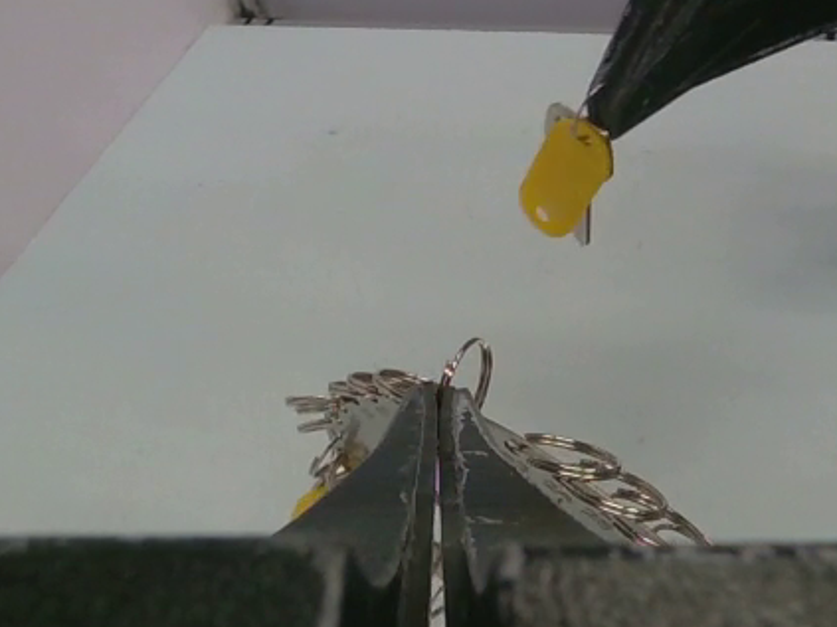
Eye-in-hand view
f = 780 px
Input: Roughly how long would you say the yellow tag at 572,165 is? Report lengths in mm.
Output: 31 millimeters, roughly.
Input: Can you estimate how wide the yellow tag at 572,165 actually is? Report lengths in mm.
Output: Best guess: 20 millimeters.
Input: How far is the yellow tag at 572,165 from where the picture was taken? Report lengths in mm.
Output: Close to 214 millimeters.
